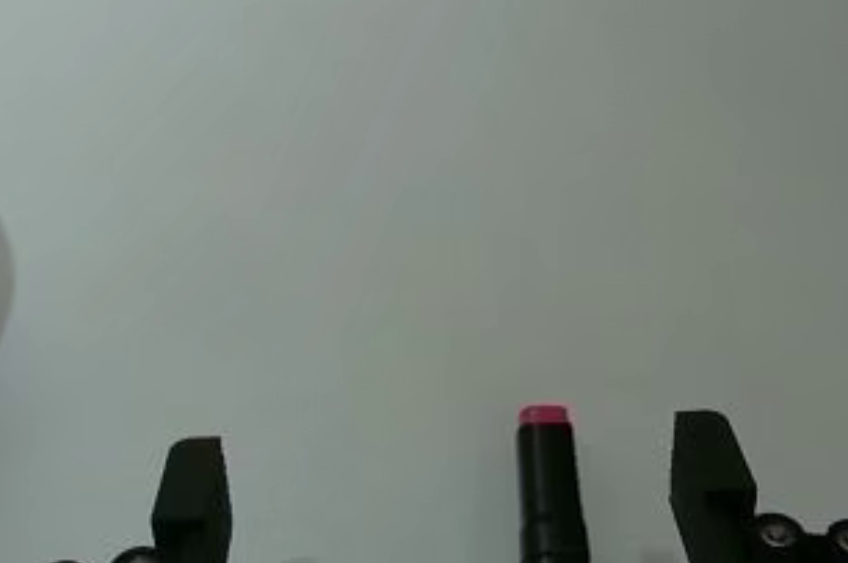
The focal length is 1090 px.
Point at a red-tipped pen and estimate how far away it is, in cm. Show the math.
Position in the image: (553, 542)
Edges: (519, 549), (585, 545)
Apparent span = sqrt((585 - 519)**2 + (549 - 545)**2) = 66 px
Real span ~ 1.5 cm
Distance from the camera = focal length * real span / apparent span = 1090 * 1.5 / 66 = 24.8 cm
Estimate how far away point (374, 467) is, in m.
0.277
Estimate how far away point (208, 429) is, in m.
0.278
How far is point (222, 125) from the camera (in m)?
0.330
